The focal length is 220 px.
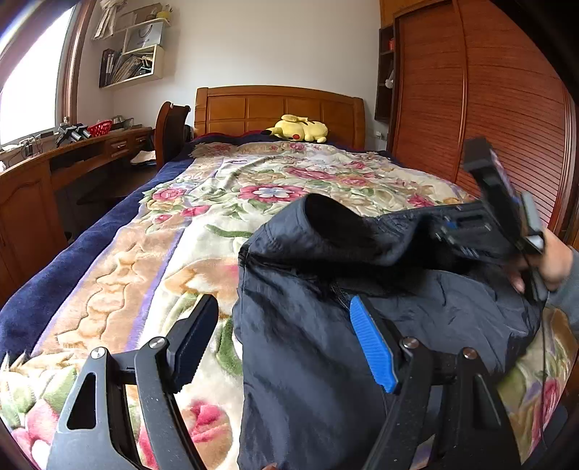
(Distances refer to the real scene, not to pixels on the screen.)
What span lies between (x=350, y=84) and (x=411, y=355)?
7.139ft

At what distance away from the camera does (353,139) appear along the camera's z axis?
1.730m

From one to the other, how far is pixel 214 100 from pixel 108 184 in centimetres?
103.6

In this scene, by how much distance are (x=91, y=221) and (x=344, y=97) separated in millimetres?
2075

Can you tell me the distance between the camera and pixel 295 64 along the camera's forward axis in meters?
1.442

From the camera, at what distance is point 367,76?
154.0 centimetres

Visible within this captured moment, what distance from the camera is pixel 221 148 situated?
1297mm

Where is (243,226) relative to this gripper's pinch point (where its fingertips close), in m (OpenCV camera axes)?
(-0.080, -0.067, 0.310)

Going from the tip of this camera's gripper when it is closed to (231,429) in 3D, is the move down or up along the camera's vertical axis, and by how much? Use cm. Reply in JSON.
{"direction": "down", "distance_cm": 11.1}

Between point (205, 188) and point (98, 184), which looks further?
point (98, 184)

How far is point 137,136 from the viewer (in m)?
1.280

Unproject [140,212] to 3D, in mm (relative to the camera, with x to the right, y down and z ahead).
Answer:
(-367, -80, 490)

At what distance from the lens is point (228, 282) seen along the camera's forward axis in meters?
0.294

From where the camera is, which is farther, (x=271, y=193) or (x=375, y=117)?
(x=375, y=117)

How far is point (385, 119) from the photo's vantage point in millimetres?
1664

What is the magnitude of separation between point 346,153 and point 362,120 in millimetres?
541

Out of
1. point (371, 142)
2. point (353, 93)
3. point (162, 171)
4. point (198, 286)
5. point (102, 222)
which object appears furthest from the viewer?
point (371, 142)

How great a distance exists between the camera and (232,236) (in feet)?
1.319

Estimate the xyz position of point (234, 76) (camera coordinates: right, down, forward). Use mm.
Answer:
(-404, -1364, 1429)

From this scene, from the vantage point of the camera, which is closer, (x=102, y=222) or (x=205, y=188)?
(x=102, y=222)

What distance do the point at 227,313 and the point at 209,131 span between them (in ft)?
5.483

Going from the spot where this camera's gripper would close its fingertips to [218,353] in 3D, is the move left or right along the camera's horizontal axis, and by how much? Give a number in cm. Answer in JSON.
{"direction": "left", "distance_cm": 6.5}

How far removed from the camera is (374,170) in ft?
3.590

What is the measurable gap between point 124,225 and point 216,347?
15.41 inches

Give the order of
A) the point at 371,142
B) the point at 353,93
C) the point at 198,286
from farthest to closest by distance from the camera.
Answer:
the point at 371,142 > the point at 353,93 > the point at 198,286

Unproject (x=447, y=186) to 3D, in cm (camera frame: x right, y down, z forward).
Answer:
(70.8, -24.4, 75.6)

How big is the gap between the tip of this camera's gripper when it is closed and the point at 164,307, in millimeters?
191
